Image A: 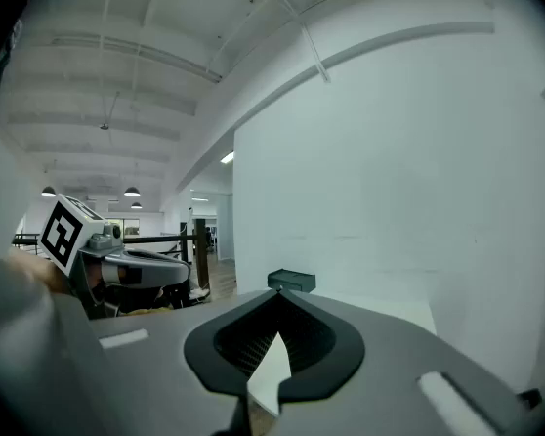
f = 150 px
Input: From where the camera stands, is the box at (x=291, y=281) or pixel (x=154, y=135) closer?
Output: box at (x=291, y=281)
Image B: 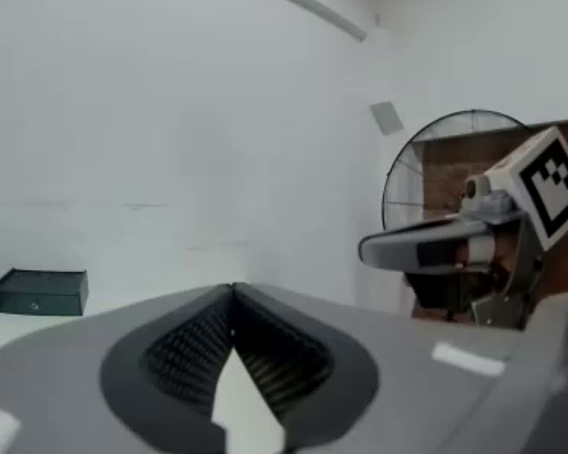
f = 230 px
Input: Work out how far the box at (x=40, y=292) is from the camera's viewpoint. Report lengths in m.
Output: 0.365
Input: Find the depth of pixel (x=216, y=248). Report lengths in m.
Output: 0.784
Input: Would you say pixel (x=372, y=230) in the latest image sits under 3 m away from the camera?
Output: yes
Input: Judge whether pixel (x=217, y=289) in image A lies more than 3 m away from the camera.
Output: no
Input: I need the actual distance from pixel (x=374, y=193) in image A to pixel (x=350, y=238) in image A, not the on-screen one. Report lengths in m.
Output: 0.227
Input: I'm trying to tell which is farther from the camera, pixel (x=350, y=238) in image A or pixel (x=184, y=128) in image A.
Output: pixel (x=184, y=128) in image A
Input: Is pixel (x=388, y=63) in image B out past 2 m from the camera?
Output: no
